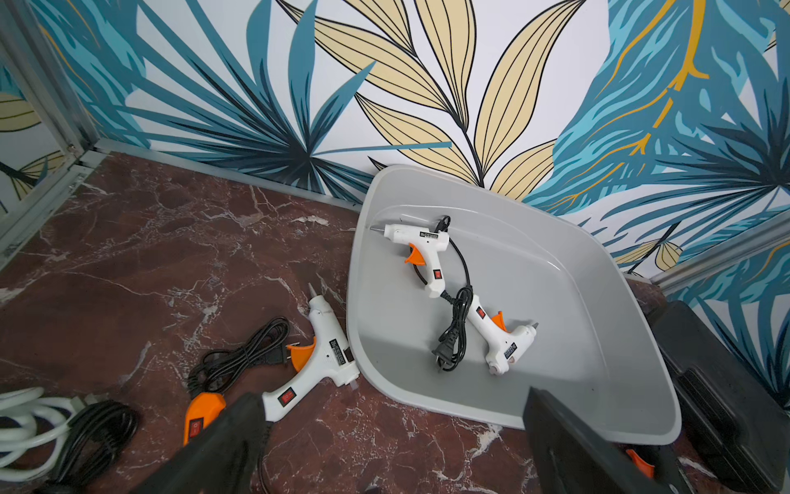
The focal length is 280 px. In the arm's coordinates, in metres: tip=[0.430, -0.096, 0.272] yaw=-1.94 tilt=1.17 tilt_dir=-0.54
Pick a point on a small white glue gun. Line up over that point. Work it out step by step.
Small white glue gun: pixel (426, 242)
Going straight down, the gripper lands at: (302, 453)
Offset right in the picture: about 0.130 m
Offset up in the picture: about 0.249 m
Picture right, in the arm's axes = (cos(yaw), sin(yaw)) = (cos(-1.94), sin(-1.94)) = (-0.361, -0.933)
Picture up, in the arm's axes = (-sin(yaw), cos(yaw)) = (0.933, -0.361)
Move = offset right * picture right + offset up * picture up = 0.130 * (-0.361, -0.933) + 0.249 * (0.933, -0.361) = (0.185, -0.211) m
New position = tip + move = (0.430, -0.096) + (0.185, -0.211) = (0.615, -0.307) m
Length of the move = sqrt(0.185^2 + (-0.211)^2) = 0.281 m
Lined up before the move (within 0.02 m)? 0.281 >= 0.02, so no
